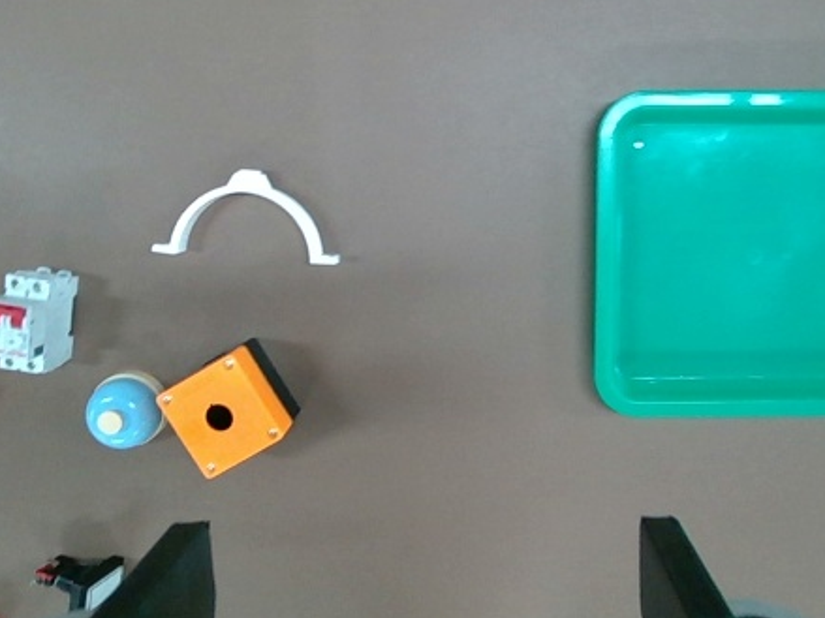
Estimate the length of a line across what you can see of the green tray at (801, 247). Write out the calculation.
Actual span: about 25.9 cm
Edges: (805, 92), (805, 414)
Span in the image = 414 - 92 = 322 px
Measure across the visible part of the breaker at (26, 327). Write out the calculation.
Actual span: about 7.8 cm
Edges: (23, 370), (32, 271)
Span in the image = sqrt((32 - 23)^2 + (370 - 271)^2) = 99 px
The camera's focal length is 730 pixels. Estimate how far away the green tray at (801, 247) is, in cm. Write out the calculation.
Depth = focal length * actual span / span in the image = 730 * 25.9 / 322 = 58.7 cm
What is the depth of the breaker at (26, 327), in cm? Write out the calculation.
Depth = focal length * actual span / span in the image = 730 * 7.8 / 99 = 57.5 cm
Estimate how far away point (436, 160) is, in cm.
59.9
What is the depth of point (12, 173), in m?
0.60
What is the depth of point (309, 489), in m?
0.64
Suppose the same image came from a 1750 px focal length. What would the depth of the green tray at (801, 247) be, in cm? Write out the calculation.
Depth = focal length * actual span / span in the image = 1750 * 25.9 / 322 = 140.8 cm
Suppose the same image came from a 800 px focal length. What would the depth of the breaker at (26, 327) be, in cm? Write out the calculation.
Depth = focal length * actual span / span in the image = 800 * 7.8 / 99 = 63.0 cm
